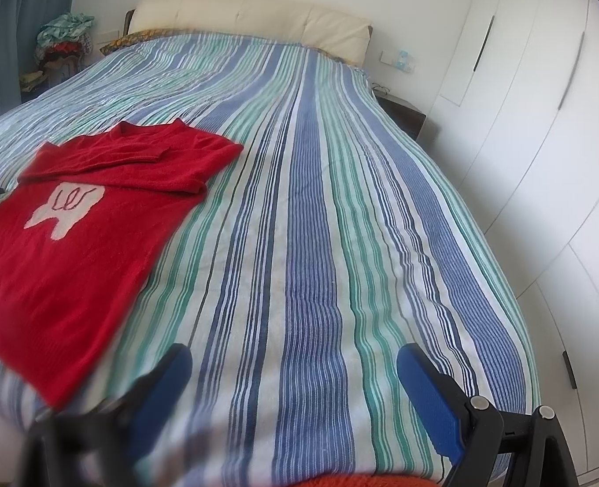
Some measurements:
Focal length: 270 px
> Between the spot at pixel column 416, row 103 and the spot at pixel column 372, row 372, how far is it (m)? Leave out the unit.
2.131
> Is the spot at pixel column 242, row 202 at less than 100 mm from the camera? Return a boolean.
false
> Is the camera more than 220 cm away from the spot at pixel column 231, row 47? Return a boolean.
false
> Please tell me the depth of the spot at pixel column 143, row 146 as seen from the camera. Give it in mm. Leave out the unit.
383
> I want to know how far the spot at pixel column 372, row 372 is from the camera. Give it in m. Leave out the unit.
0.196
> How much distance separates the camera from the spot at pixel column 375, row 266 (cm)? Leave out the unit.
30.2
